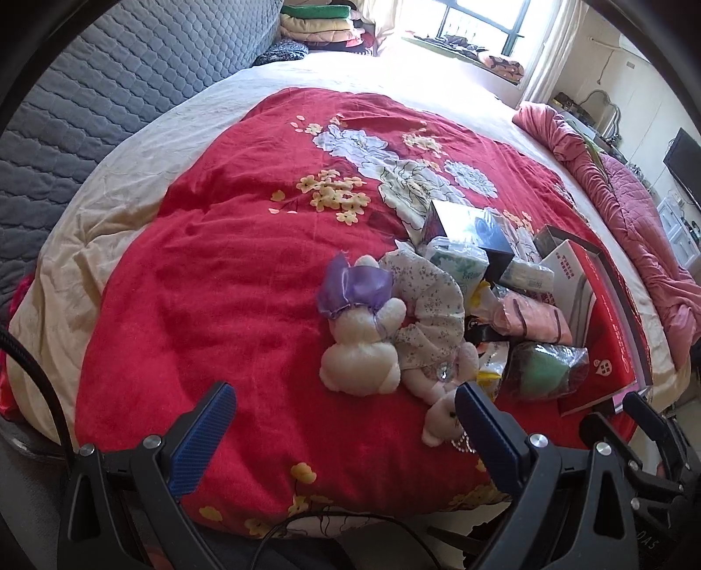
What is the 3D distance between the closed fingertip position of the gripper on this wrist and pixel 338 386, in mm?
56

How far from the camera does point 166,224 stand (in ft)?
0.775

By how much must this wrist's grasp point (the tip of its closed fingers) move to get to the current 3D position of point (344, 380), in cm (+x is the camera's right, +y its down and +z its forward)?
(-0.2, 1.5, 4.6)

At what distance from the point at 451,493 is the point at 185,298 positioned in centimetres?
28.4

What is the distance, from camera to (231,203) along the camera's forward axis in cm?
27.4

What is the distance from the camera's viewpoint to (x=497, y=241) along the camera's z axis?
227 millimetres

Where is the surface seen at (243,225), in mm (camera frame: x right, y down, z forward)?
(-105, -82, 249)

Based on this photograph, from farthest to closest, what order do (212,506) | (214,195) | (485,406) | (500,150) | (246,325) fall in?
(500,150), (214,195), (246,325), (212,506), (485,406)

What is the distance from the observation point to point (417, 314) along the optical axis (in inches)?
8.04

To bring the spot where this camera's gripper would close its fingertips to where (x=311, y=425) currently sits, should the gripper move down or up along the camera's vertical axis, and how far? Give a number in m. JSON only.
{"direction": "down", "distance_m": 0.049}

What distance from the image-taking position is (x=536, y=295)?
0.227 meters

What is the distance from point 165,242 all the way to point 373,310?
218 millimetres

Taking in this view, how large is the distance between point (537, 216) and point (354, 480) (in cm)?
52.3

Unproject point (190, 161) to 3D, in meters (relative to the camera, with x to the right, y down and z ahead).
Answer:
(-0.231, -0.214, 0.304)

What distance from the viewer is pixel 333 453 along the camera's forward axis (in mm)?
169

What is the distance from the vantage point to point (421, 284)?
0.200 m

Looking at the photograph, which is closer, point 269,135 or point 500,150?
point 269,135

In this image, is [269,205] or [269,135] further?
[269,135]

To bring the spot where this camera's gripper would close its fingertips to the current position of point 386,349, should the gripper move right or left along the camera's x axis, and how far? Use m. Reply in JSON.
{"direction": "right", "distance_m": 0.025}

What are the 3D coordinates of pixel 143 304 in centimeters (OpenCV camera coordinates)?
(-18.1, -0.2, 18.9)

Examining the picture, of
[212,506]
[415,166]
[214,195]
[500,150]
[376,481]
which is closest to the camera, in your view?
[212,506]

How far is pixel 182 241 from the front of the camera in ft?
0.743

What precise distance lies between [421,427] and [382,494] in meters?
0.061

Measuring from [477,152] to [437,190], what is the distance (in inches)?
10.89

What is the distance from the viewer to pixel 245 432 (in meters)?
0.162

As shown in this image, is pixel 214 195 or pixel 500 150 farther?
pixel 500 150

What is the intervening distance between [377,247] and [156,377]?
24.2 centimetres
